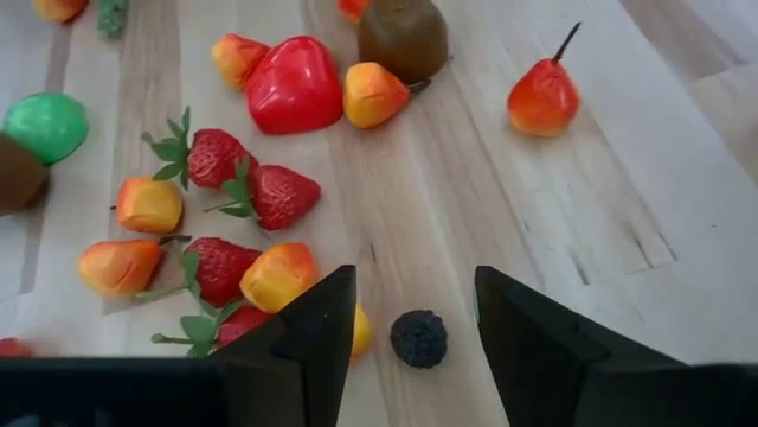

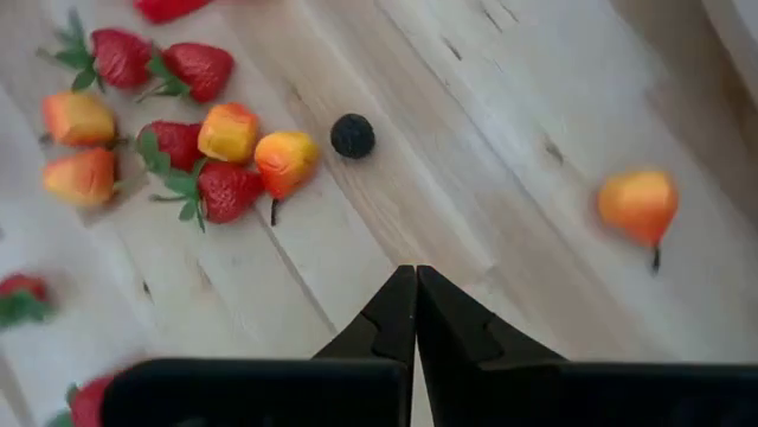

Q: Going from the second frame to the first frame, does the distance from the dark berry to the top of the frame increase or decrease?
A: Increase
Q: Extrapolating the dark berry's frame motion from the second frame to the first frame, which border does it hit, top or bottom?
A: Bottom
